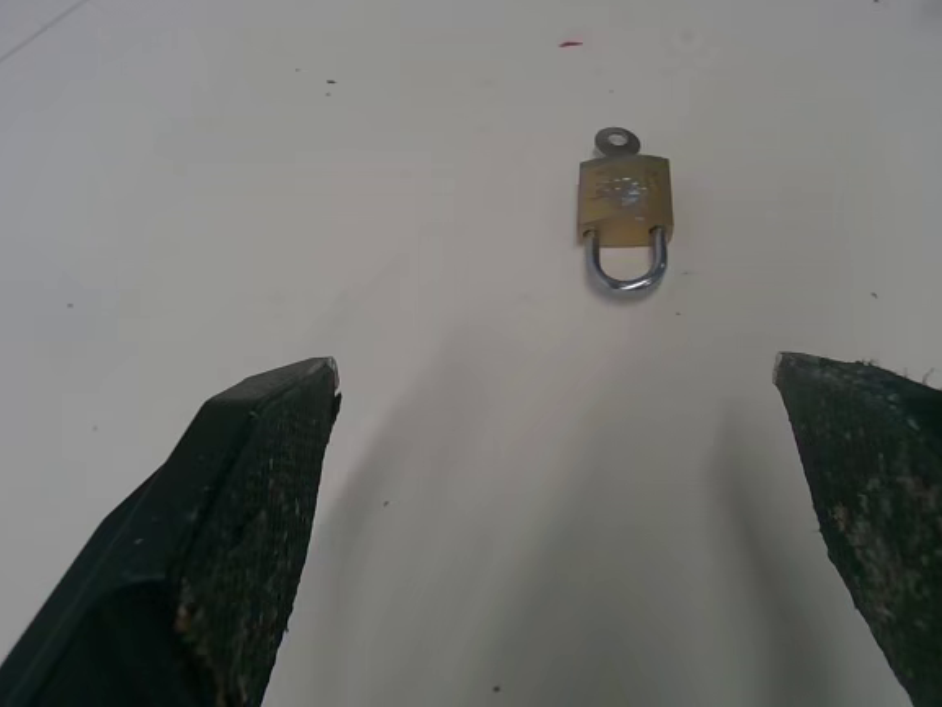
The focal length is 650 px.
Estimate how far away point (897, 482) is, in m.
0.072
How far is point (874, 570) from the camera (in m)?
0.076
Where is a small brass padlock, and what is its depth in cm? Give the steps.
Location: (626, 185)
Edges: (578, 209), (671, 209)
Size in the image = 671 − 578 = 93 px
Actual size ≈ 2.3 cm
Distance = focal length × actual size / size in the image = 650 × 2.3 / 93 = 16.1 cm
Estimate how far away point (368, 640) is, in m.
0.117
